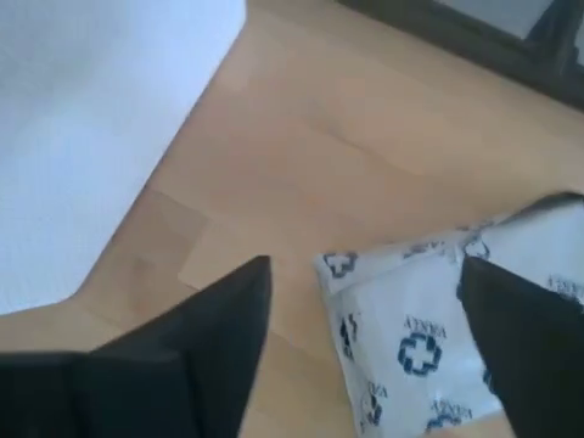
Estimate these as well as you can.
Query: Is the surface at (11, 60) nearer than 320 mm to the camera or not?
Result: Yes
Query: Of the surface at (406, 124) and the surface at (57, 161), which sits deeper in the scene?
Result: The surface at (406, 124)
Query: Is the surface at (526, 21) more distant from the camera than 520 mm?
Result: No
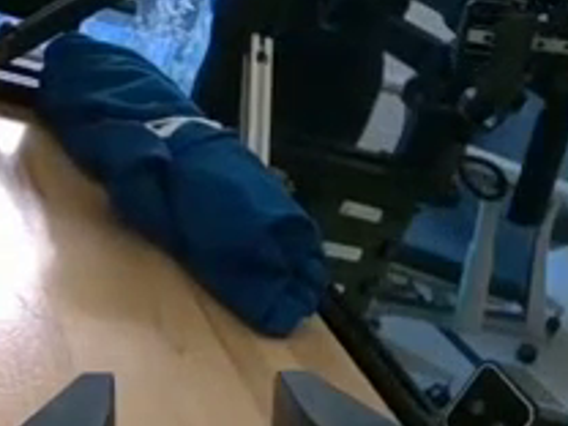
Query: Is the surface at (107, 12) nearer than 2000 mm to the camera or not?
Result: Yes
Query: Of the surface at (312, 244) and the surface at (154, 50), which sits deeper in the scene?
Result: The surface at (154, 50)
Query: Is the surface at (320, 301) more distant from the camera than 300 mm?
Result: Yes
